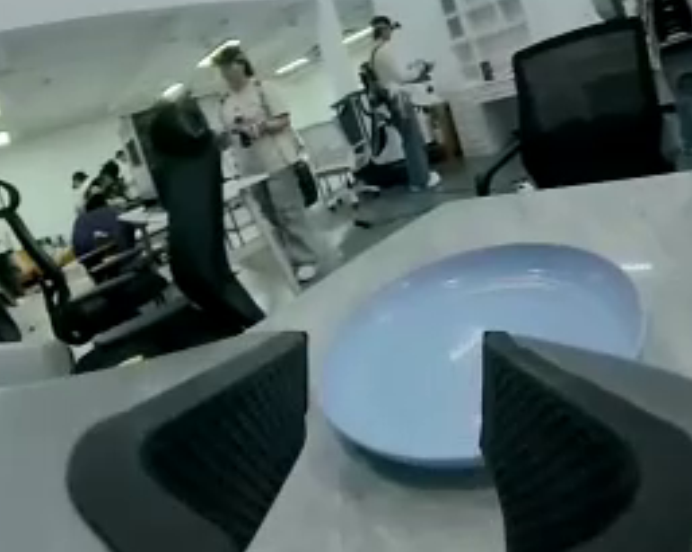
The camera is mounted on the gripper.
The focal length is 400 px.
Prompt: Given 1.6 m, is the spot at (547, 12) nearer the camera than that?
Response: no

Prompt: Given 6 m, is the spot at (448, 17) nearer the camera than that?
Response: yes

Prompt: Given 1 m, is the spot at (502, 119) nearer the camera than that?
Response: no

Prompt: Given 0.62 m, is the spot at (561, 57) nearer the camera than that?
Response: no

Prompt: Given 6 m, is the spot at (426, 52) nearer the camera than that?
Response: yes

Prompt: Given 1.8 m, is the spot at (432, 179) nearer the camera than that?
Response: no

